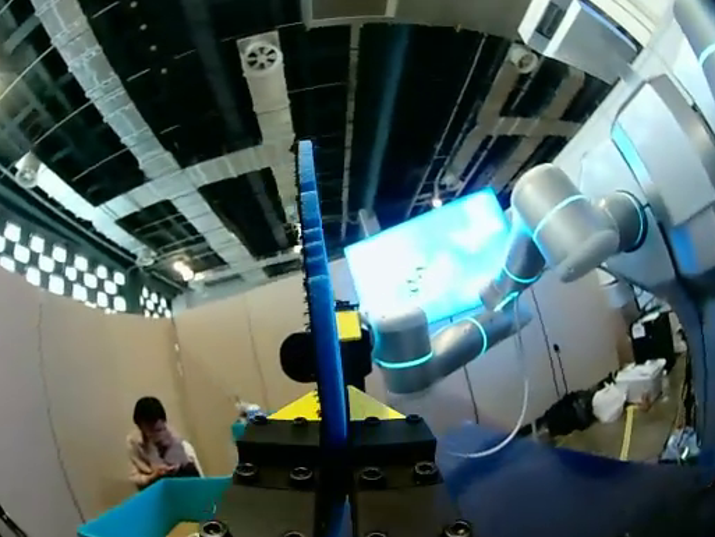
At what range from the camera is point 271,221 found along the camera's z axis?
6.93m

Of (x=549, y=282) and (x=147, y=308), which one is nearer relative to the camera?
(x=549, y=282)

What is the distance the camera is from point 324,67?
4246mm

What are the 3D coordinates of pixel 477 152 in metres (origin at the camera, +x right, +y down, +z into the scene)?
(2.968, -2.837, 6.438)

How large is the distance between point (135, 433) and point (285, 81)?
5.13 m

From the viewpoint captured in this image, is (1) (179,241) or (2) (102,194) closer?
(2) (102,194)

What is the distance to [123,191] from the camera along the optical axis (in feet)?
13.99

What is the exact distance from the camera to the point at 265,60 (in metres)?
3.76

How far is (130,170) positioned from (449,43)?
21.643 feet

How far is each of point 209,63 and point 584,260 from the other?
17.584 feet

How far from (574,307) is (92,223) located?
8396 mm

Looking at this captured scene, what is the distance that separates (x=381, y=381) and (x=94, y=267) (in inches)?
292.31

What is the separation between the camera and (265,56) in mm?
3701

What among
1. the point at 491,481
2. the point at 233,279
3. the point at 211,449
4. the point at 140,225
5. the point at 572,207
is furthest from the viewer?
the point at 233,279

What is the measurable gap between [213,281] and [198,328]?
614.7 cm

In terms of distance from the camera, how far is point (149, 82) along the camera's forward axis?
3324mm

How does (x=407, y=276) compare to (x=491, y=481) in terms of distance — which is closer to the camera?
(x=491, y=481)

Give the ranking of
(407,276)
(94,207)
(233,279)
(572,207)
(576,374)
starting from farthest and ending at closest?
(233,279), (94,207), (576,374), (407,276), (572,207)

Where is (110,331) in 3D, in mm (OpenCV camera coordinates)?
(-1990, 501, 1729)

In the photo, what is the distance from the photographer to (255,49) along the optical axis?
11.676 ft

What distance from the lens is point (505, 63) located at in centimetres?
410.4

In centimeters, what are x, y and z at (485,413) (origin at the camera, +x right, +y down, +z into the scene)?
(100.5, 110.6, 192.7)

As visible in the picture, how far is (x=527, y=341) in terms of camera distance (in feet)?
6.78
